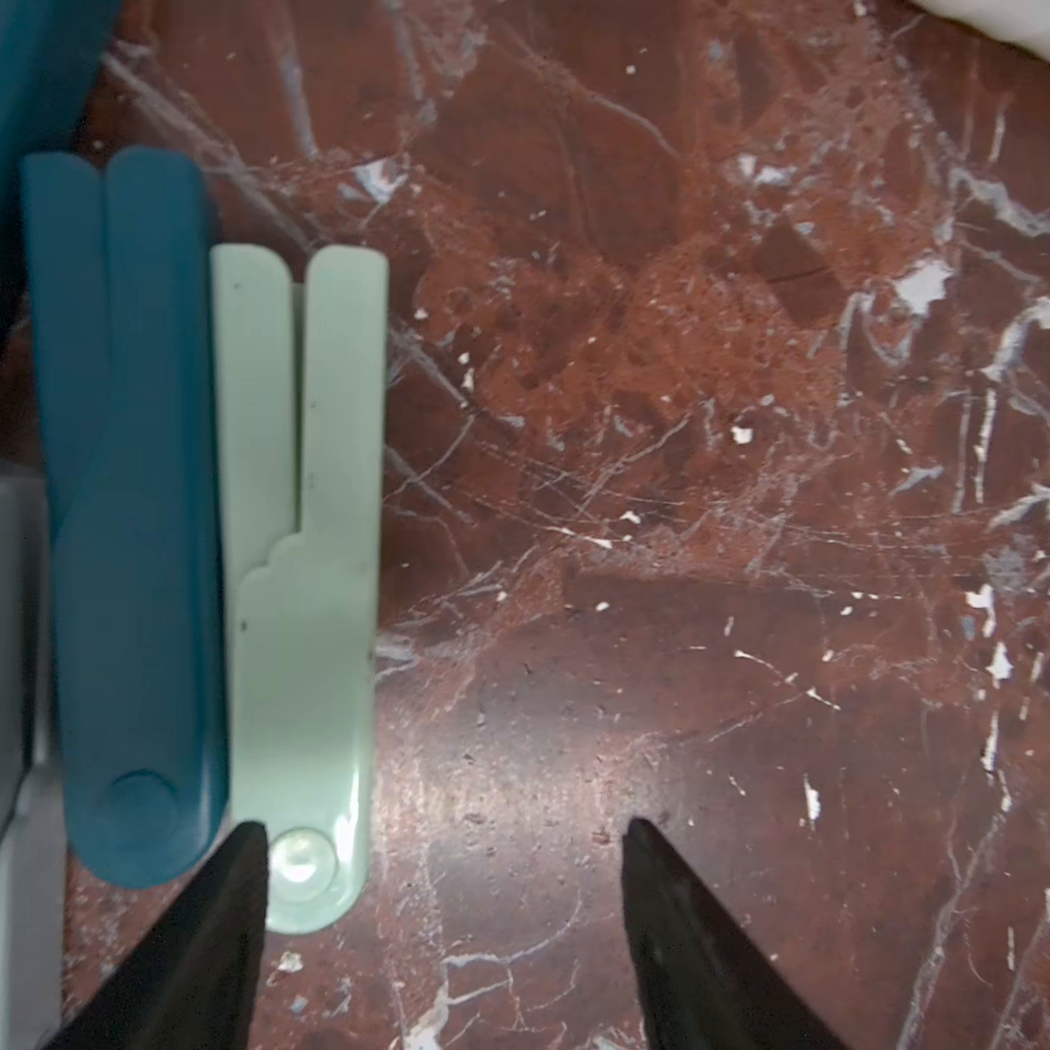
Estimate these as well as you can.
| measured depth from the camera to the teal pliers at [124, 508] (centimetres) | 12.1 |
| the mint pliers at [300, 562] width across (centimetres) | 3.4 |
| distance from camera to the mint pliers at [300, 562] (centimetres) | 12.9 |
